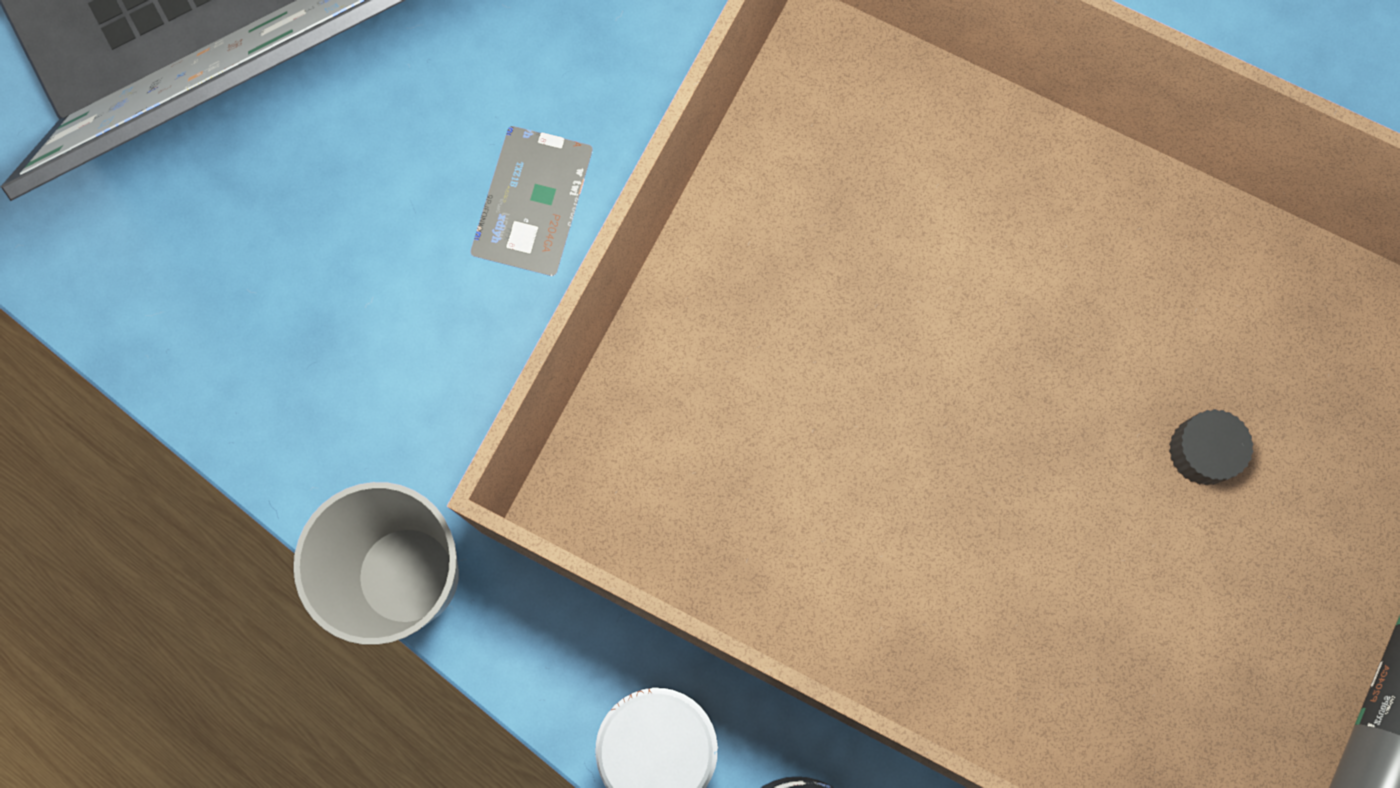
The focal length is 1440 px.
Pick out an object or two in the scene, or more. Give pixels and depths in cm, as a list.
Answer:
- cap (1211, 447): 81.2 cm
- jar (656, 742): 68.9 cm

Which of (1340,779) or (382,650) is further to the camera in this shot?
(382,650)

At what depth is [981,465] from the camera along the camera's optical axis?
832mm

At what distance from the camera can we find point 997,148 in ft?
2.864

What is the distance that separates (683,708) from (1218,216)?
0.446m

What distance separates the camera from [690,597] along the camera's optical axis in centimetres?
81.6

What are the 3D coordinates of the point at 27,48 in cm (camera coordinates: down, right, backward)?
(-21.1, -41.0, -87.6)

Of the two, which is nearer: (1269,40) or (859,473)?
(859,473)

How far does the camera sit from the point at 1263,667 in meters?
0.809

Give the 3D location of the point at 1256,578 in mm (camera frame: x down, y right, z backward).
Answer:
(105, 318, -819)

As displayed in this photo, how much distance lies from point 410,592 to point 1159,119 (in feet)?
1.682

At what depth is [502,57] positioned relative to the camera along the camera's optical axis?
2.913 ft

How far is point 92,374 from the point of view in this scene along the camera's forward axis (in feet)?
2.774

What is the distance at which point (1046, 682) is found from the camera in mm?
807

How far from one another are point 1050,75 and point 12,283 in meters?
0.631

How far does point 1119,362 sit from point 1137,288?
0.047 meters

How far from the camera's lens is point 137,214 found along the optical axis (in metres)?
0.866

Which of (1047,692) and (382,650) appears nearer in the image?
(1047,692)
